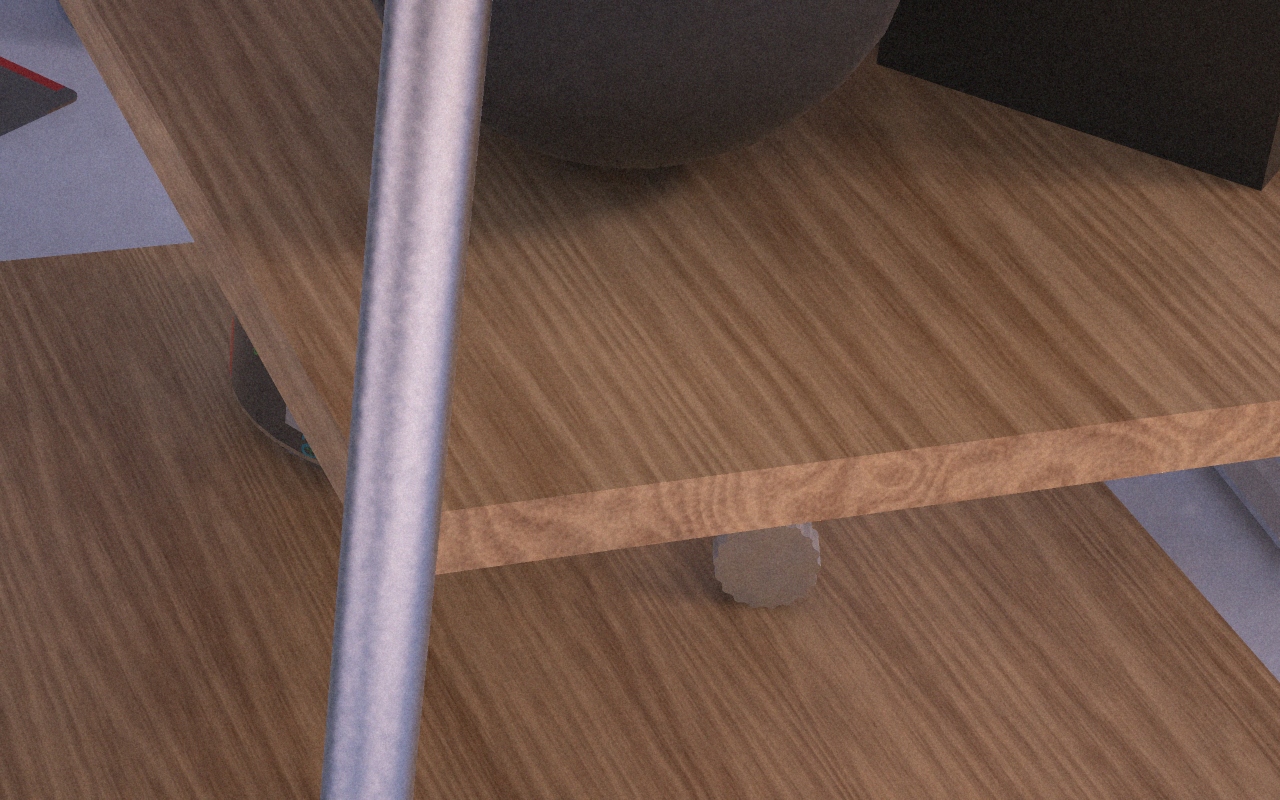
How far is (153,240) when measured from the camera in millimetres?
718

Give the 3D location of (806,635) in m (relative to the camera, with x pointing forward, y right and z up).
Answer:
(0.611, 0.030, -0.042)

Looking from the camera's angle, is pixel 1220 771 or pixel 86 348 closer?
pixel 1220 771

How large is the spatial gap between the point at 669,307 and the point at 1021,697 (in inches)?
9.78

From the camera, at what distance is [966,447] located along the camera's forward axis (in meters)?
0.355

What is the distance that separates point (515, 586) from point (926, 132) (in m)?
0.219

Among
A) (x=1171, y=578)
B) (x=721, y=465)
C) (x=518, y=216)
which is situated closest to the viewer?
(x=721, y=465)

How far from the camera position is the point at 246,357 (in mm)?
638

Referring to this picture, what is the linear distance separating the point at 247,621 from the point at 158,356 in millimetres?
88

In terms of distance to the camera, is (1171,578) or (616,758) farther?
(1171,578)

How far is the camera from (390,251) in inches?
12.23

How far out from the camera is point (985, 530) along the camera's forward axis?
647mm

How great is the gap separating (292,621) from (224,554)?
0.075 feet

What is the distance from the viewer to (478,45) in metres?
0.301

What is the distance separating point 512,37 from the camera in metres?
0.364

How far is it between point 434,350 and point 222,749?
0.261 metres

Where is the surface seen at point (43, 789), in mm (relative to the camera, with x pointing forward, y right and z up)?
(552, -96, -63)

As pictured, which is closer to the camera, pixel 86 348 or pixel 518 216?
pixel 518 216

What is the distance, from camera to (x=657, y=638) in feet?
1.987

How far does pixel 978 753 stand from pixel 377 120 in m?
0.305

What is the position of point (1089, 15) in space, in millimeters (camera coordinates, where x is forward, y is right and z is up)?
(411, 54, 46)

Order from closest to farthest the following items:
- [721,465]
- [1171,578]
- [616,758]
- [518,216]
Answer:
1. [721,465]
2. [518,216]
3. [616,758]
4. [1171,578]

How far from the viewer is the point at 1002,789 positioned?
58.0cm
